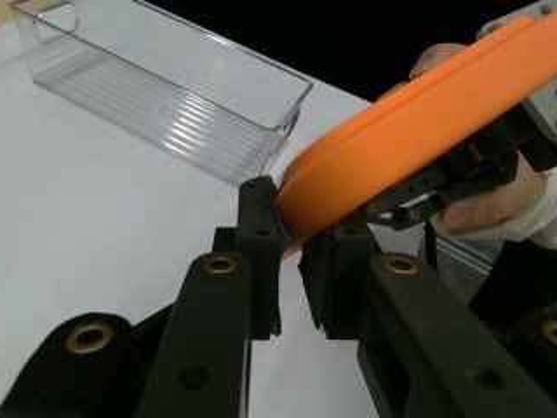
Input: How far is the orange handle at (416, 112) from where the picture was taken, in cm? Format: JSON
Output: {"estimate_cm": 8.6}
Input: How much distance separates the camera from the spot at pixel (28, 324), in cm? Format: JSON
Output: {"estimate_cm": 22.3}
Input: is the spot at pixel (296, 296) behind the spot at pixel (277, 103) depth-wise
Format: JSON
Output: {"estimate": false}
